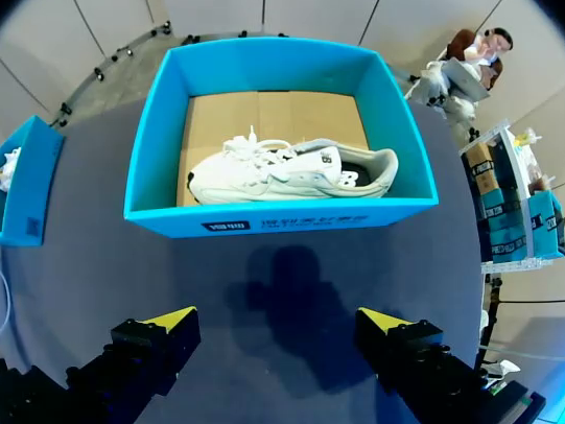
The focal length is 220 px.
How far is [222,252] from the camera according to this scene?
1.074ft

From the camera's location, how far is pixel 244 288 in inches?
12.45

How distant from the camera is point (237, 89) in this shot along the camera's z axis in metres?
0.393

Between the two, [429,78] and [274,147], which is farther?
[429,78]

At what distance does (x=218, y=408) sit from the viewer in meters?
0.252

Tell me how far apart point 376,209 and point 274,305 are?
0.670 feet

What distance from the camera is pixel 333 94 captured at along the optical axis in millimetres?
422

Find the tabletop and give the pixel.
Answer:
(273,278)

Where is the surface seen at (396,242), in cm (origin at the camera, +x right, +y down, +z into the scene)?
(20.6, 5.2, 35.8)

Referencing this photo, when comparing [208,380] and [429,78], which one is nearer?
[208,380]

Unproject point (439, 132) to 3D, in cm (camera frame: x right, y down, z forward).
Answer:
(41.7, -22.4, 45.2)

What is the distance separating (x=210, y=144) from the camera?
0.365 meters

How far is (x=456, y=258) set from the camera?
364 mm

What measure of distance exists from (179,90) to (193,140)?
10.4 cm

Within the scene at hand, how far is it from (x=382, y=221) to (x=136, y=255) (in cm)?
41.2

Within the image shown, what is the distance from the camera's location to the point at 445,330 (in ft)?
1.052

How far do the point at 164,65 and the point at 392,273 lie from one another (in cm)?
51.5
